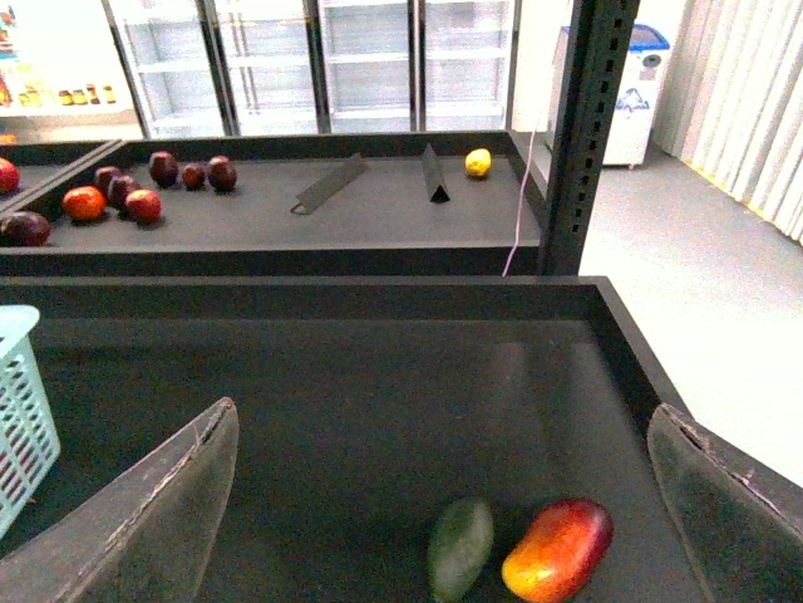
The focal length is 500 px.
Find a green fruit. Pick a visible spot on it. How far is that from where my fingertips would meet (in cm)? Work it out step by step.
Where the fingertips would meet: pixel (441, 420), depth: about 10.0 cm
Green fruit: pixel (459, 549), depth: about 44.4 cm
Forward = object depth - fingertip depth = 44.4 - 10.0 = 34.4 cm
Right of the fingertips: about 4.4 cm
Down from the fingertips: about 19.3 cm
Straight-line distance = sqrt(forward^2 + right^2 + down^2) = sqrt(34.4^2 + 4.4^2 + 19.3^2) = 39.7 cm
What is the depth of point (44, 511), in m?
0.521
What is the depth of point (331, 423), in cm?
63.5
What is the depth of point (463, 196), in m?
1.212
